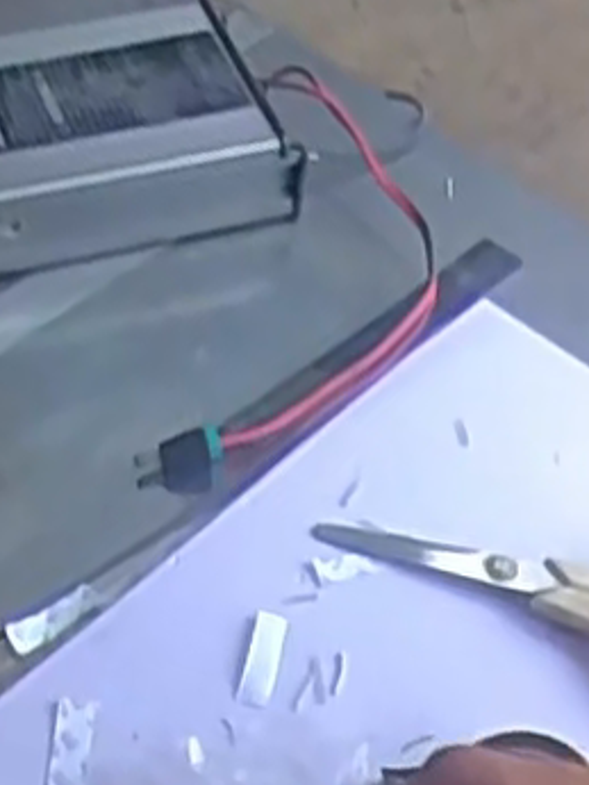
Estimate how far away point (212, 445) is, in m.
0.636
